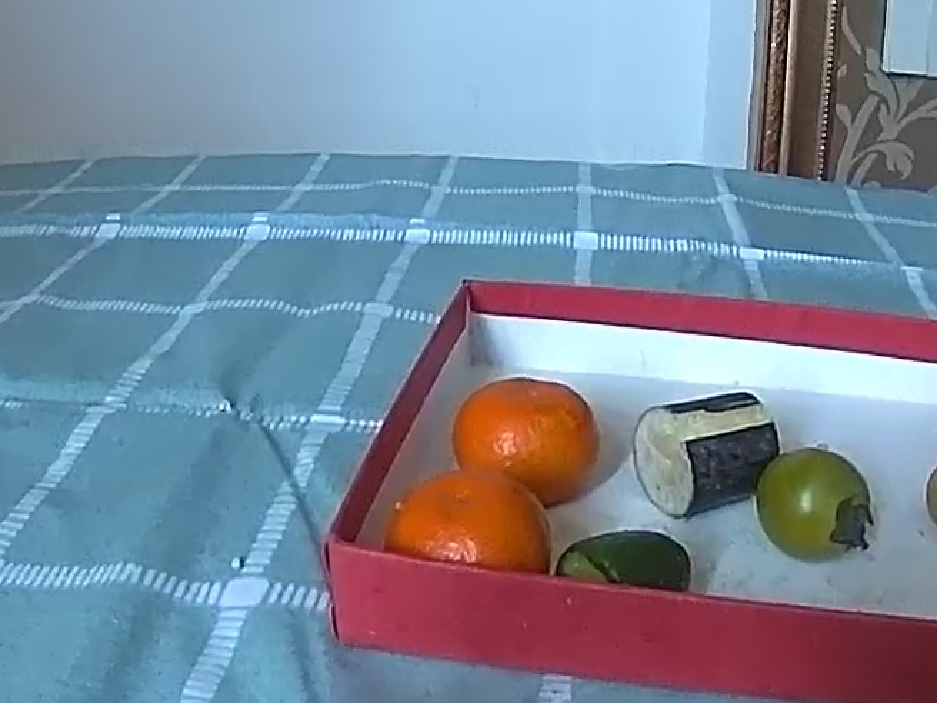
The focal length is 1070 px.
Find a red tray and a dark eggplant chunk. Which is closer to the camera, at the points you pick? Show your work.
Red tray: pixel (837, 663), depth ≈ 24.5 cm
Dark eggplant chunk: pixel (706, 455), depth ≈ 30.9 cm
Compare the depths: 24.5 < 30.9
Answer: red tray
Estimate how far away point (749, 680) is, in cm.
25.5
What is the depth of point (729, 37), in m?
0.884
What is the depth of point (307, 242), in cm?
56.0
